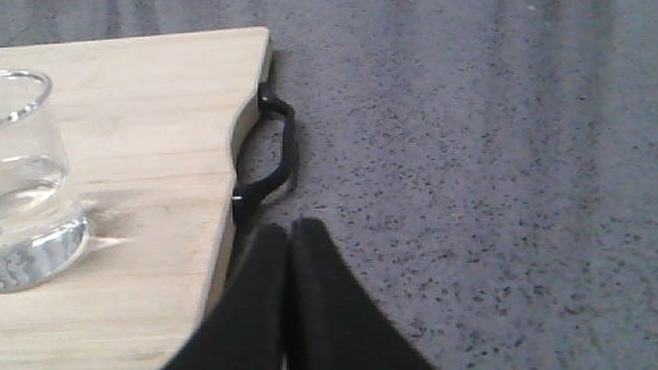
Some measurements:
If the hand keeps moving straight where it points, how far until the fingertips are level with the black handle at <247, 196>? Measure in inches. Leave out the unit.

5.1

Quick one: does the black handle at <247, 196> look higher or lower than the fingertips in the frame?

higher

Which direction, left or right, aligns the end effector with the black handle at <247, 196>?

left

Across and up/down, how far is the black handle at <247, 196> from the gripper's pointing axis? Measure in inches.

left by 0.7; down by 2.3

